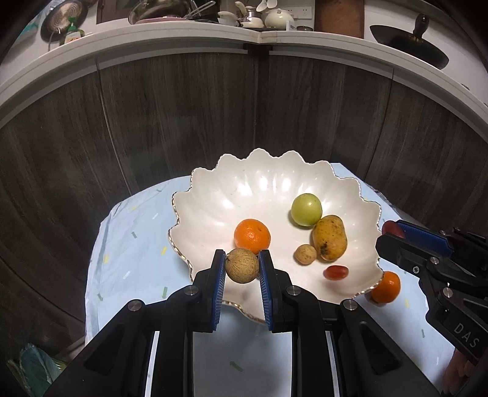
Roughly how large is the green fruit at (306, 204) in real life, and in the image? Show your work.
Real size ≈ 4.7 cm
Endpoints: (306, 193), (306, 226)
Size in pixels = 226 - 193 = 33 px
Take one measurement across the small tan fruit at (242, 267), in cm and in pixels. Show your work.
Real size ≈ 2.2 cm
Endpoints: (242, 248), (242, 283)
Size in pixels = 283 - 248 = 35 px
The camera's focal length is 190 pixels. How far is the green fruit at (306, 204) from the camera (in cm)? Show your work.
Depth = focal length * real size / size in pixels = 190 * 4.7 / 33 = 27.1 cm
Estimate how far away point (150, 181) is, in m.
0.402
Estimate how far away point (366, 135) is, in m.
0.360
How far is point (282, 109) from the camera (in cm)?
48.9
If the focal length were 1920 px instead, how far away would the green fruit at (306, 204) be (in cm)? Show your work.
Depth = focal length * real size / size in pixels = 1920 * 4.7 / 33 = 273.5 cm
